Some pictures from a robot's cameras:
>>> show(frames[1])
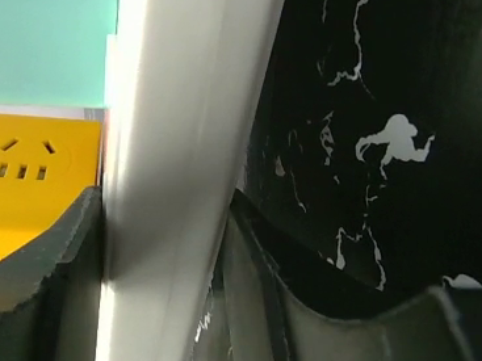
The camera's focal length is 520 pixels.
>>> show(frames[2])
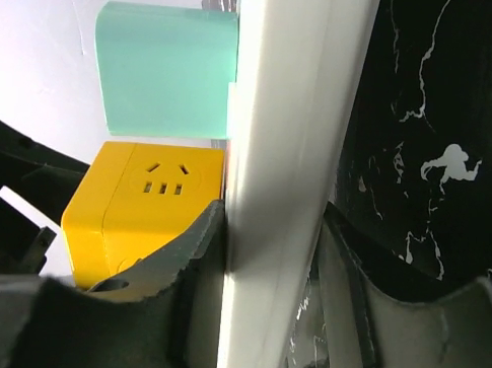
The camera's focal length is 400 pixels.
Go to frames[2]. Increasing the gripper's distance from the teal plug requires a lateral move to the right.
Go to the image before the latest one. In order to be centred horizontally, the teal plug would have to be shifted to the right.
